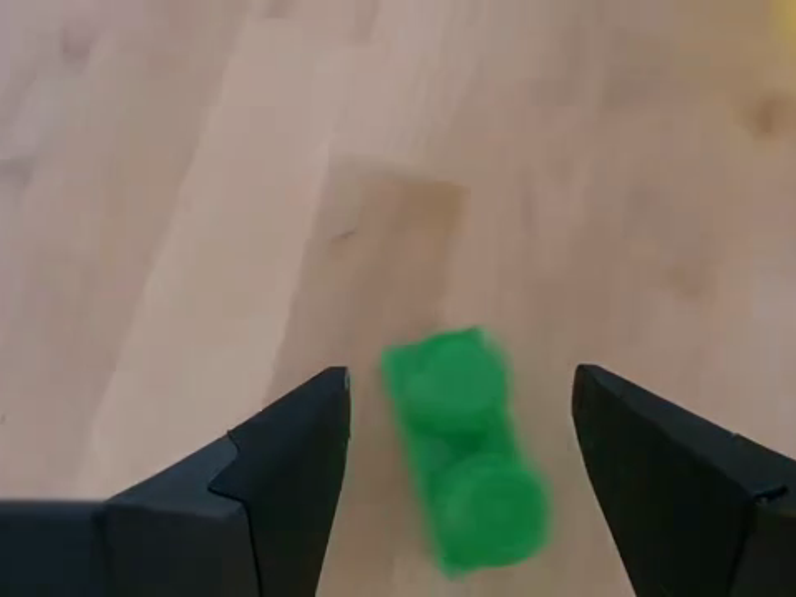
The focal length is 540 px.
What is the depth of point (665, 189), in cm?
20.0
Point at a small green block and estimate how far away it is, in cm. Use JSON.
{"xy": [461, 448], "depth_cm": 13.6}
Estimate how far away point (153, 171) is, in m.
0.18
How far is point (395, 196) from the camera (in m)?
0.19
